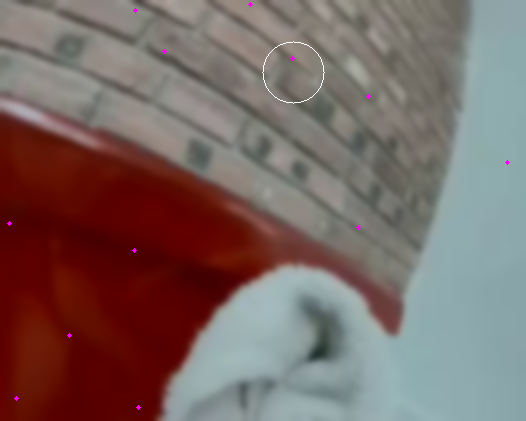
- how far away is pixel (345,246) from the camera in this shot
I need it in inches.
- about 19.1 inches
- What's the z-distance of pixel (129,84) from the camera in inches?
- about 11.8 inches
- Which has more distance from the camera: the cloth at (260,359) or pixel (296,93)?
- pixel (296,93)
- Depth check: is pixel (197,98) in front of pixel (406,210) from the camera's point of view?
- yes
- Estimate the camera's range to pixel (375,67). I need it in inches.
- about 20.1 inches
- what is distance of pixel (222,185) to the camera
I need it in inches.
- about 14.2 inches
